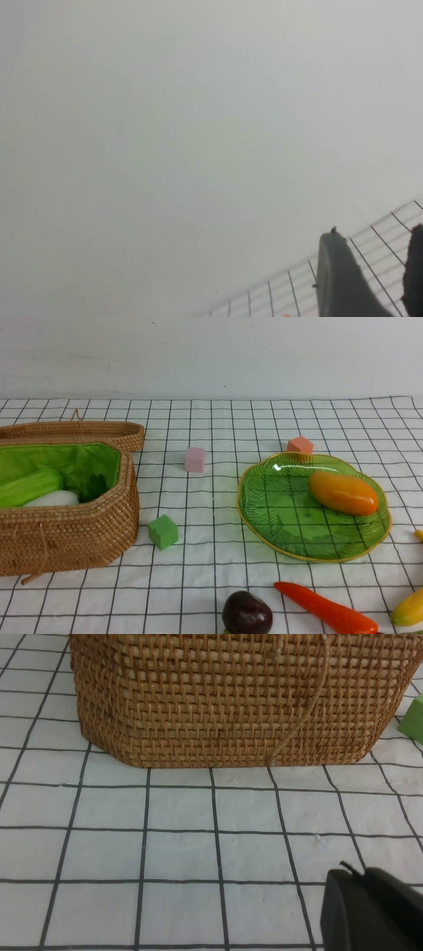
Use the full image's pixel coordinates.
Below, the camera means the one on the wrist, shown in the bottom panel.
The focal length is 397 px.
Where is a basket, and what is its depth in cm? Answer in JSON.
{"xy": [243, 700], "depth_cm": 26.7}
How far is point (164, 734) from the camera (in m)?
0.28
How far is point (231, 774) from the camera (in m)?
0.30
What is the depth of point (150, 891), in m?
0.23
